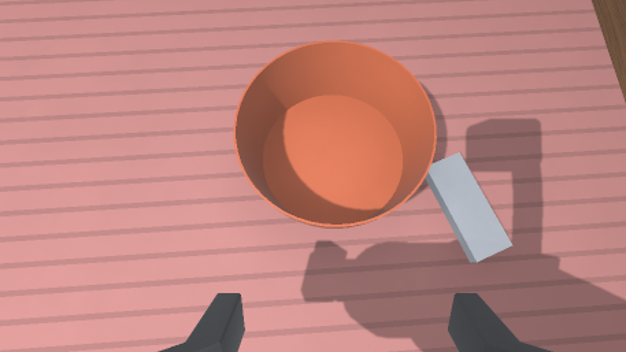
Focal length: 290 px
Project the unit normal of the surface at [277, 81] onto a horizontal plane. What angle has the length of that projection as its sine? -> ~83 degrees
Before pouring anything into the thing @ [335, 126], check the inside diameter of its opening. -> ~11.2 cm
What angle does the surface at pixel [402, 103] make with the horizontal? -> ~82 degrees
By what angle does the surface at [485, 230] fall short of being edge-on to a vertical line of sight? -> ~90 degrees
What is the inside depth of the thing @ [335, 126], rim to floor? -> ~4.6 cm
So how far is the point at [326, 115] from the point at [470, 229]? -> ~12.8 cm
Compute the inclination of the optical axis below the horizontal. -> ~72 degrees
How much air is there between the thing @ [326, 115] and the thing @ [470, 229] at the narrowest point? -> ~1.3 cm
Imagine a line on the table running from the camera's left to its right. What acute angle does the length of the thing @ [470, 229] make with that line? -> ~67 degrees
